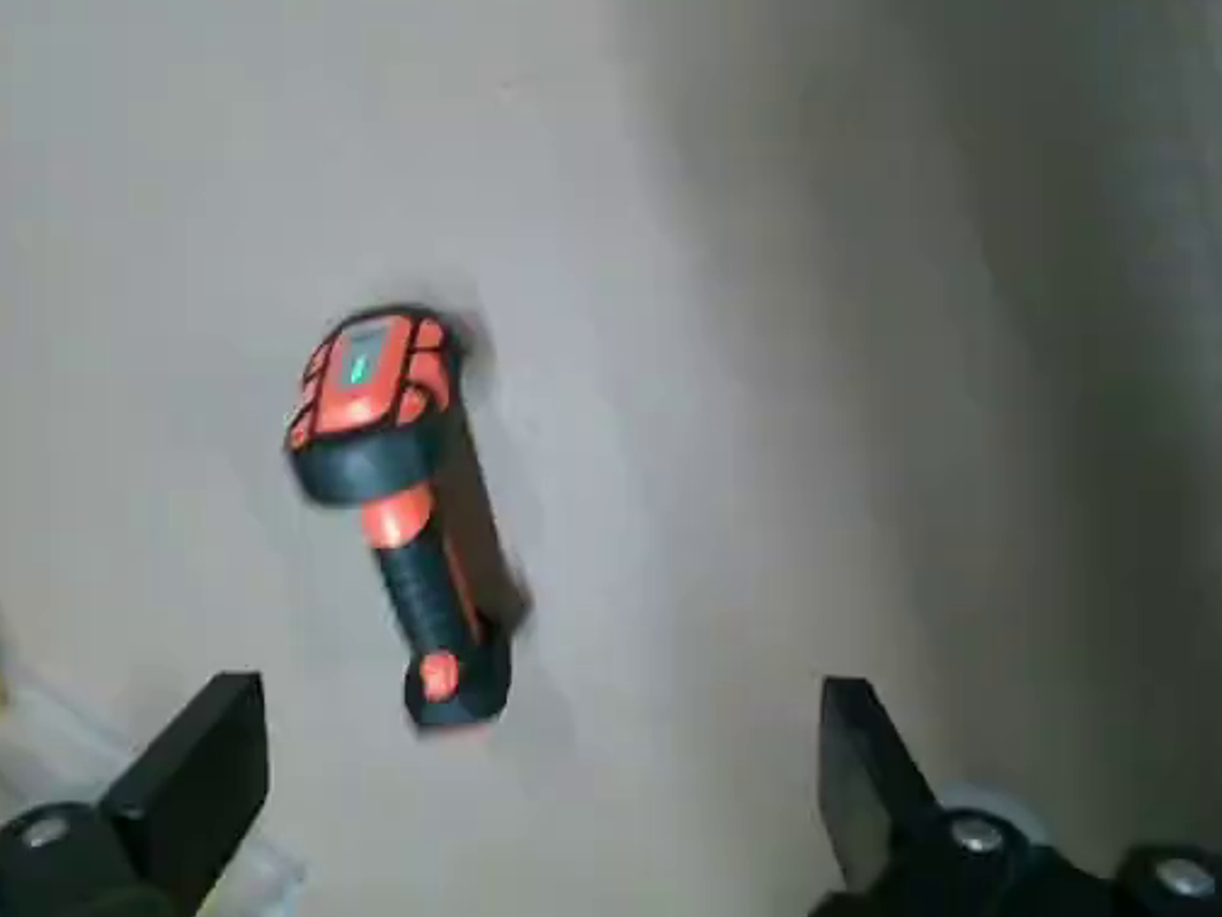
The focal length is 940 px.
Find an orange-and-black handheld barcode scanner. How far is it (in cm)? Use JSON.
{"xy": [369, 433], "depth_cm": 38.6}
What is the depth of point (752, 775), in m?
0.52
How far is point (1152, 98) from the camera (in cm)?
43.2
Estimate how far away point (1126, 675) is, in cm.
49.9
